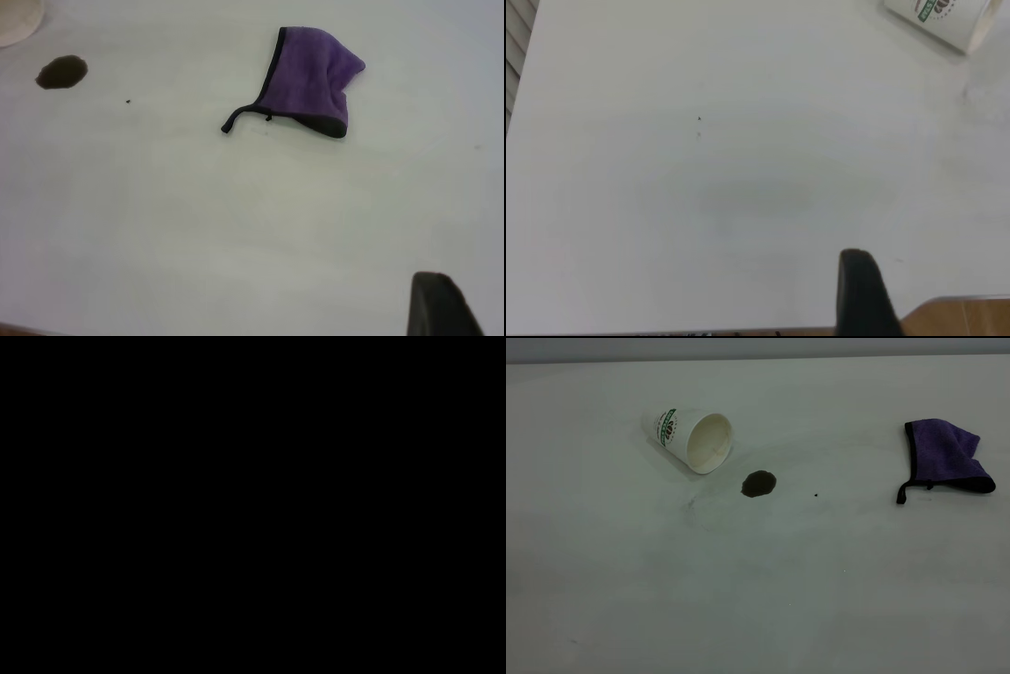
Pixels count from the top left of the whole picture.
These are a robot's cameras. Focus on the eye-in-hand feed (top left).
how wide the stain at (61, 71) is, in m? Roughly is fine. Just the number.
0.05

Calculate the distance from the rag at (312, 80) to the stain at (61, 71). I need it in m. Roughly is fine. Just the number.
0.27

